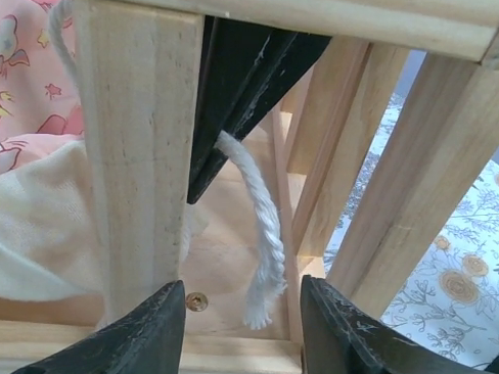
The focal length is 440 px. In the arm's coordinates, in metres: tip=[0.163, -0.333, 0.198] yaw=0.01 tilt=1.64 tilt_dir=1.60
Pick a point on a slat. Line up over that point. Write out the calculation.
Slat: at (140, 43)
Going straight down, the gripper lands at: (220, 371)
Error right in the image ≈ -0.036 m
Error up in the image ≈ -0.005 m, ignoring height (the point only appears above the landing spot because of the viewpoint)
Image right, in the arm's axes = (cos(yaw), sin(yaw)) = (cos(0.01), sin(0.01)) = (1.000, 0.010)
Image up, in the arm's axes = (-sin(yaw), cos(yaw)) = (-0.010, 1.000)
Move = error right × image right + error up × image up = -0.036 × (1.000, 0.010) + (-0.005) × (-0.010, 1.000) = (-0.036, -0.005) m
Target = tip + move = (0.163, -0.333) + (-0.036, -0.005) = (0.127, -0.338) m
Distance to move = √((-0.036)² + (-0.005)²) = 0.036 m
Lined up before the move (within 0.02 m)? 0.036 ≥ 0.02, so no
